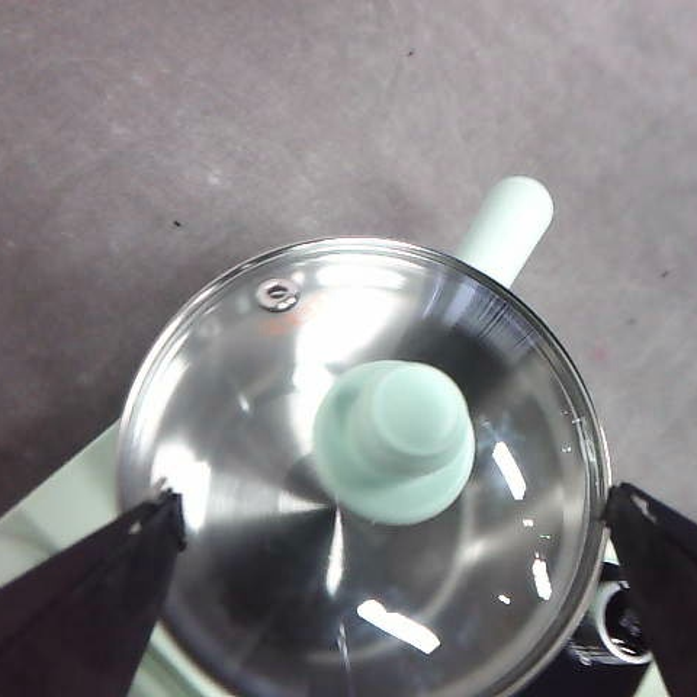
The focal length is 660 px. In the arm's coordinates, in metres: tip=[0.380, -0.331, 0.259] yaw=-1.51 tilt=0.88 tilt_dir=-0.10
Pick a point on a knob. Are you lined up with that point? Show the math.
Knob: pixel (394, 440)
Where the gripper would land if lowered vertically: (342, 590)
Offset right in the image ≈ 0.005 m
Offset up in the image ≈ 0.028 m
Image right, in the arm's axes = (cos(yaw), sin(yaw)) = (cos(-1.51), sin(-1.51)) = (0.061, -0.998)
Image up, in the arm's axes = (-sin(yaw), cos(yaw)) = (0.998, 0.061)
Move = offset right × image right + offset up × image up = 0.005 × (0.061, -0.998) + 0.028 × (0.998, 0.061) = (0.028, -0.003) m
Target = tip + move = (0.380, -0.331) + (0.028, -0.003) = (0.408, -0.334) m
Length of the move = √(0.028² + (-0.003)²) = 0.028 m
Lined up (within 0.02 m)? 0.028 ≥ 0.02, so no
